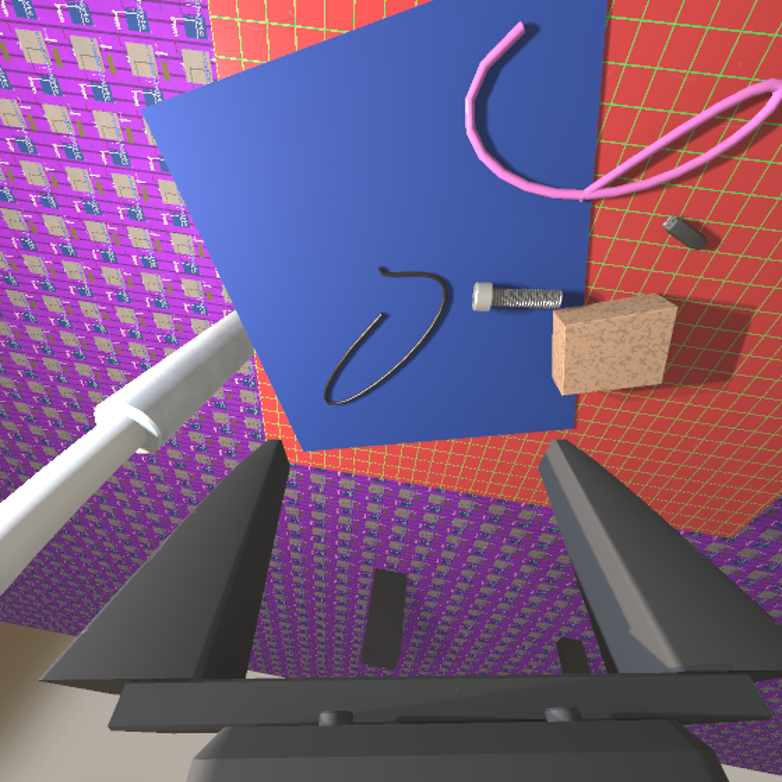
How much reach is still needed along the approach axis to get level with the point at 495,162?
About 24cm along the axis.
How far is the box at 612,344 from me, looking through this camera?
About 29cm from the camera.
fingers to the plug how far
Close to 31cm.
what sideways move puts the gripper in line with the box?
18cm to the right or so.
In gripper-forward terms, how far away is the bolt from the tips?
Close to 21cm.
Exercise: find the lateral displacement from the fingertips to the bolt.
Just about 10cm to the right.
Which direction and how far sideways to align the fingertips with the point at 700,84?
Probably 20cm to the right.
